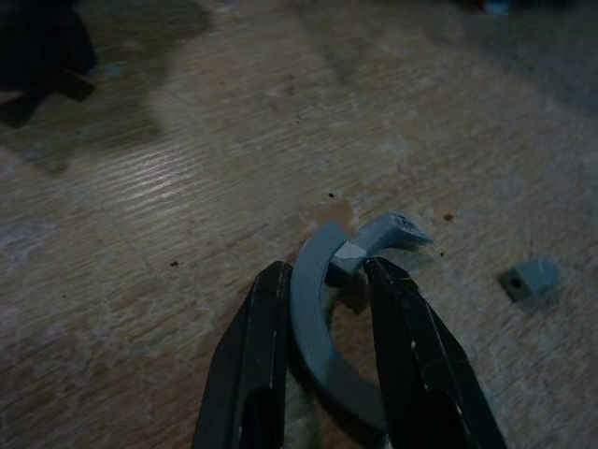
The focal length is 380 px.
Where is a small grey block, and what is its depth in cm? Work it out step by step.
Position in the image: (532, 279)
Opposite edges: (506, 291), (556, 266)
Size in pixels = sqrt((556 - 506)^2 + (291 - 266)^2) = 56 px
Physical size: about 1.8 cm
Distance from the camera = focal length * physical size / size in pixels = 380 * 1.8 / 56 = 12.2 cm
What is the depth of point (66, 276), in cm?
10.6
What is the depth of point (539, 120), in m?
0.171
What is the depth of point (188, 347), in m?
0.102
